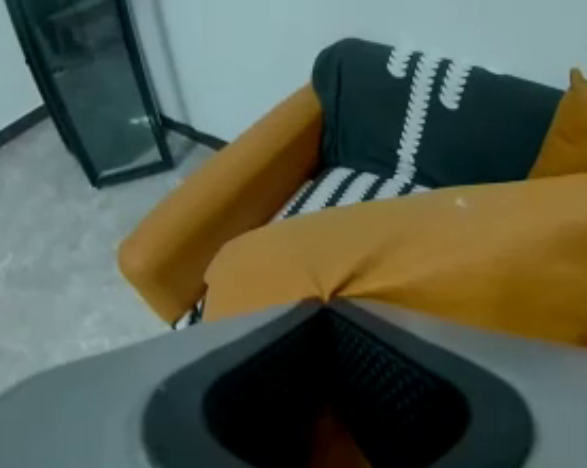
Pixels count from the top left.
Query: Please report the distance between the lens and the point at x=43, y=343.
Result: Approx. 0.915 meters.
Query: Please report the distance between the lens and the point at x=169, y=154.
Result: Approx. 1.291 meters.
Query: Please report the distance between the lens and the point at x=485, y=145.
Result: Approx. 0.577 meters.
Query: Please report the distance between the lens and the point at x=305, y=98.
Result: Approx. 0.691 meters.
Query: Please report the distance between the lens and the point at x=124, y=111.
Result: Approx. 1.102 meters.
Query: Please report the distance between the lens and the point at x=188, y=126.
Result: Approx. 1.374 meters.
